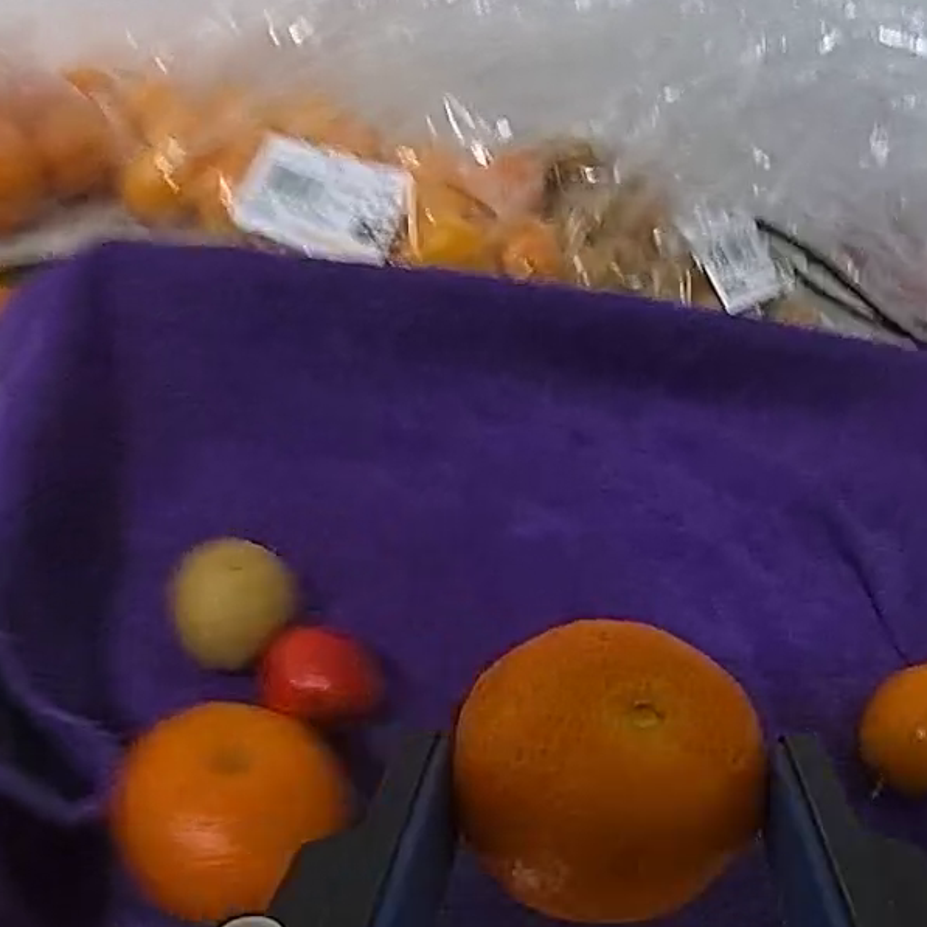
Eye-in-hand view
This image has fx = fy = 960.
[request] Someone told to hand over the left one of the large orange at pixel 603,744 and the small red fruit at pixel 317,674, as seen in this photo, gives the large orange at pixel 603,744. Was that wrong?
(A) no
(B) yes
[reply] B
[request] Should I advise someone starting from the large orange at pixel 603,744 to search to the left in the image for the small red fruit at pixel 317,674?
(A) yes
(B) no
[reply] A
